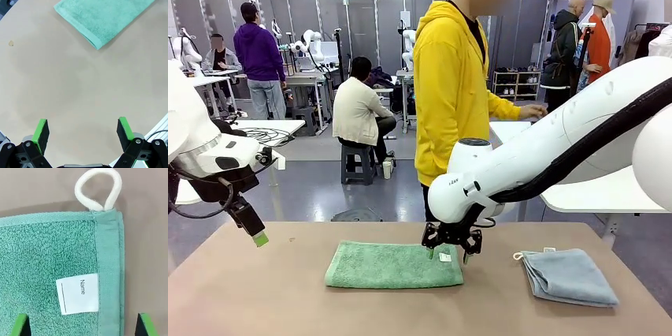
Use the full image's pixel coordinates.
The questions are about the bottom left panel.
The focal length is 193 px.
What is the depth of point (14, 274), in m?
0.15
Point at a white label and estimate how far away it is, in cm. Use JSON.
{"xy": [77, 293], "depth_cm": 14.9}
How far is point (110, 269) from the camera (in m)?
0.14
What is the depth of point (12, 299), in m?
0.16
